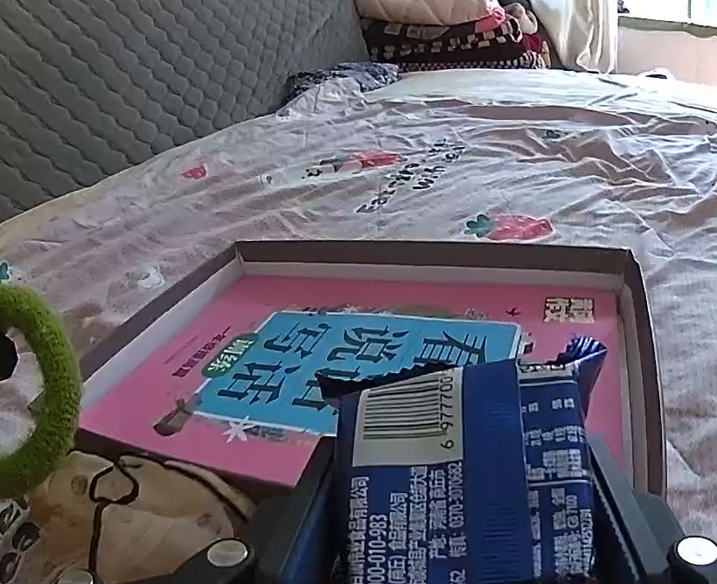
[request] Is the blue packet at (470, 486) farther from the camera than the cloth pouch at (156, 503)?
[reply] no
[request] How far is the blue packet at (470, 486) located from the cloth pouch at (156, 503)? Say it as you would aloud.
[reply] five inches
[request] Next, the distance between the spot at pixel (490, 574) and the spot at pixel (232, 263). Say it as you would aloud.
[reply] fifteen inches
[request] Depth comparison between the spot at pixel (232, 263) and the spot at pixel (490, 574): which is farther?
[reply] the spot at pixel (232, 263)
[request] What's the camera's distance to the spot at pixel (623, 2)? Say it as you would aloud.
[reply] one hundred inches
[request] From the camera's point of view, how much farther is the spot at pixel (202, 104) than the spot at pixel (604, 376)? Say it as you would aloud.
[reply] thirty-five inches
